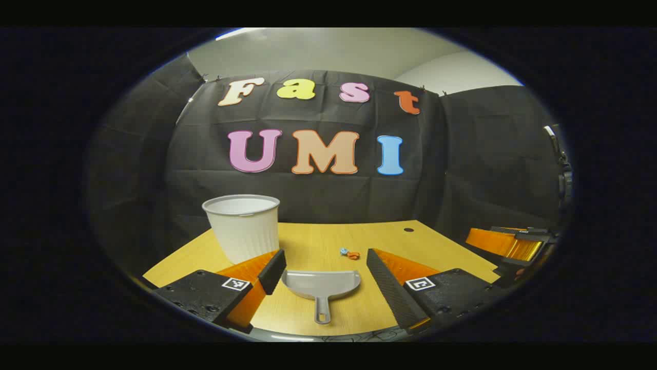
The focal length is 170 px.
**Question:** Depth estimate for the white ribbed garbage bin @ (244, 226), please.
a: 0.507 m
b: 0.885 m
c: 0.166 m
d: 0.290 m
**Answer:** d

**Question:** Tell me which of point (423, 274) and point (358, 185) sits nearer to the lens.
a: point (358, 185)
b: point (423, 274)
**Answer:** b

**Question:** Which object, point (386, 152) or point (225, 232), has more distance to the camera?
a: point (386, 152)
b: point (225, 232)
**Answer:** a

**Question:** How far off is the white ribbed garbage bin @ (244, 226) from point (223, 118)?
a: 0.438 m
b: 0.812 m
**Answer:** b

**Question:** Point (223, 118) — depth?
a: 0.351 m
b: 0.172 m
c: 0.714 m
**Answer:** c

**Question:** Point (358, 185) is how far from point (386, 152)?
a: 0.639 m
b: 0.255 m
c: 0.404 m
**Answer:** b

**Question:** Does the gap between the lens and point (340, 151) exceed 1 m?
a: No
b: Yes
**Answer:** a

